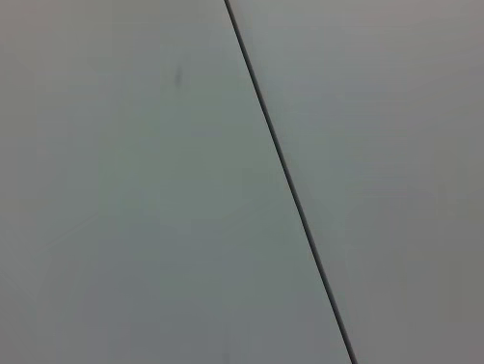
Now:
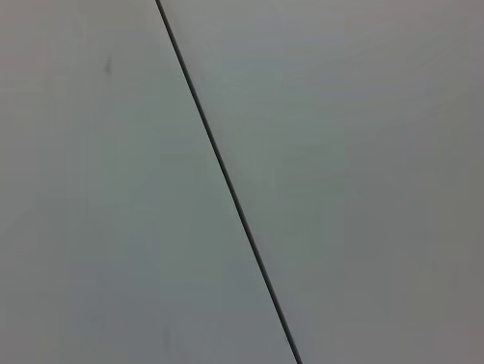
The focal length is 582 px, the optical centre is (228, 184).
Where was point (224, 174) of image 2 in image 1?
[287, 179]
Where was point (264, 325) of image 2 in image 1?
[324, 338]
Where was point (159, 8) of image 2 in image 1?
[228, 9]
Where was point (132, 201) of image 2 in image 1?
[193, 201]
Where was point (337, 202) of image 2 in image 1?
[406, 215]
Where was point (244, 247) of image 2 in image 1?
[306, 256]
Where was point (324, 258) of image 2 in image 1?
[390, 272]
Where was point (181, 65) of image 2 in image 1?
[248, 67]
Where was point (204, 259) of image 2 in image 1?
[264, 265]
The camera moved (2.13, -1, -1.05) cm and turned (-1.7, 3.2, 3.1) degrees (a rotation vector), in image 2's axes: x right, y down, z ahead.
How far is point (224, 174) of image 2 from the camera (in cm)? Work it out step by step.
In image 1: (287, 179)
Lens distortion: small
Corrected for the turn = (287, 179) rotated by (1.7, -3.2, -3.1) degrees = (254, 159)
Shift in x = 254 - 224 = 30 px
Pixels from centre = 254 - 228 = 26 px
Depth = (focal length × move right - pixels from centre × move ahead) / shift = (582 × 2.13 - 26 × (-1.05)) / 30 = (1239.66 - (-27.3)) / 30 = 1266.96 / 30 = 42.2 cm
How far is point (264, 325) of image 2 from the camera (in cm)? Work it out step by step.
In image 1: (324, 338)
Lens distortion: small
Corrected for the turn = (324, 338) rotated by (1.7, -3.2, -3.1) degrees = (298, 314)
Shift in x = 298 - 264 = 34 px
Pixels from centre = 298 - 228 = 70 px
Depth = (focal length × move right - pixels from centre × move ahead) / shift = (582 × 2.13 - 70 × (-1.05)) / 34 = (1239.66 - (-73.5)) / 34 = 1313.16 / 34 = 38.6 cm
